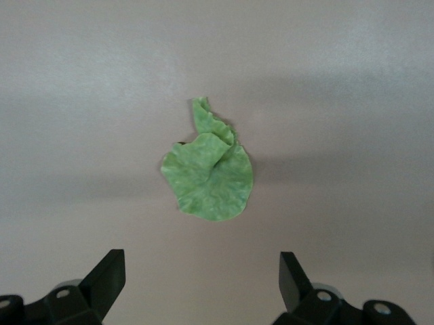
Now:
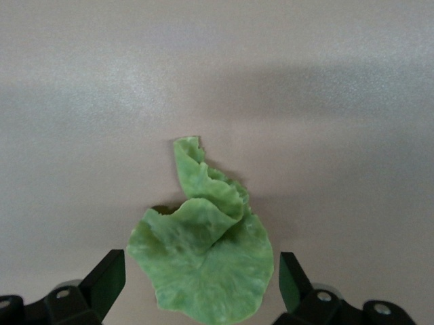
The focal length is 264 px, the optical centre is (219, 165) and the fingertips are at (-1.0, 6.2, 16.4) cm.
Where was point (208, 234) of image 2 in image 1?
[212, 156]
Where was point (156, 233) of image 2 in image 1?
[179, 160]
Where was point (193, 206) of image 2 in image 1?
[203, 138]
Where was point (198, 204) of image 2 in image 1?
[206, 136]
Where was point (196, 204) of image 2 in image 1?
[206, 136]
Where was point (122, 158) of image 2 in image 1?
[158, 110]
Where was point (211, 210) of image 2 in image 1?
[214, 140]
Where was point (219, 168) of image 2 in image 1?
[218, 116]
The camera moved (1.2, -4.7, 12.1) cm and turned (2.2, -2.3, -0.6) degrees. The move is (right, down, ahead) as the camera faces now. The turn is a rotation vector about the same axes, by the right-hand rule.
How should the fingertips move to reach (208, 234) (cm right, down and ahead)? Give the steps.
In image 1: (212, 156)
Lens distortion: small
Without the rotation = (212, 156) rotated by (-2.2, 2.3, 0.6) degrees = (223, 166)
Shift in y = 166 − 234 = -68 px
Pixels from centre = 166 − 165 = 1 px
Depth = (focal length × move down − pixels from centre × move ahead) ÷ shift = (264 × (-4.7) − 1 × 12.1) ÷ (-68) = (-1240.8 − 12.1) ÷ (-68) = -1252.9 ÷ (-68) = 18.4 cm
Right of the camera = (x − centre x) × depth ÷ focal length = (208 − 219) × 18.4 ÷ 264 = -0.8 cm
Down from the camera = (y − centre y) × depth ÷ focal length = (234 − 165) × 18.4 ÷ 264 = 4.8 cm
From the fingertips = (right, down, depth) − fingertips = (-0.8, 4.8, 18.4) − (-1.0, 6.2, 16.4) = (0.2, -1.4, 2.0) cm
Between the fingers? no
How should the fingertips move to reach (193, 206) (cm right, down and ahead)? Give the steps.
In image 1: (203, 138)
Lens distortion: small
Without the rotation = (203, 138) rotated by (-2.2, 2.3, 0.6) degrees = (214, 148)
Shift in y = 148 − 206 = -58 px
Pixels from centre = 148 − 165 = -17 px
Depth = (focal length × move down − pixels from centre × move ahead) ÷ shift = (264 × (-4.7) − (-17) × 12.1) ÷ (-58) = (-1240.8 − (-205.7)) ÷ (-58) = -1035.1 ÷ (-58) = 17.8 cm
Right of the camera = (x − centre x) × depth ÷ focal length = (193 − 219) × 17.8 ÷ 264 = -1.8 cm
Down from the camera = (y − centre y) × depth ÷ focal length = (206 − 165) × 17.8 ÷ 264 = 2.8 cm
From the fingertips = (right, down, depth) − fingertips = (-1.8, 2.8, 17.8) − (-1.0, 6.2, 16.4) = (-0.8, -3.4, 1.4) cm
Between the fingers? no
